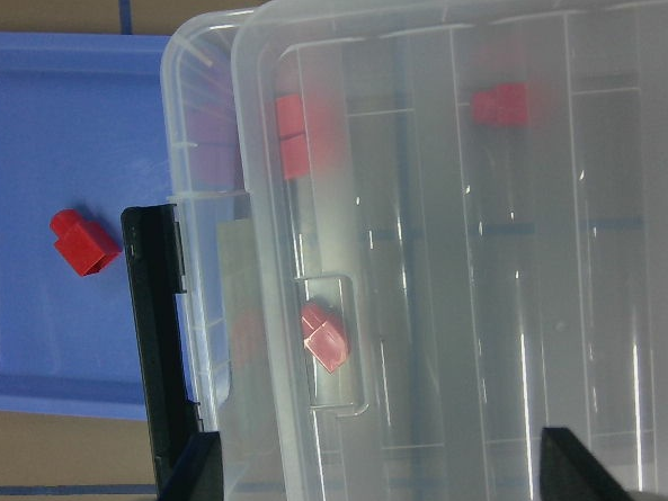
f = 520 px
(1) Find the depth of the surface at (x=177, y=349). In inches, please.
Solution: 12 in.
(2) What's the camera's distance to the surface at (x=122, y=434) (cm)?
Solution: 50 cm.
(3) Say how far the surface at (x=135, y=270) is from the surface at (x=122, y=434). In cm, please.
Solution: 28 cm.
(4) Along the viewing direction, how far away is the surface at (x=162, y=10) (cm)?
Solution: 45 cm.
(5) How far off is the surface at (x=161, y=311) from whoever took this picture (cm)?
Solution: 31 cm.
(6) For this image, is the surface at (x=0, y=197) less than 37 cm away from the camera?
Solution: No.
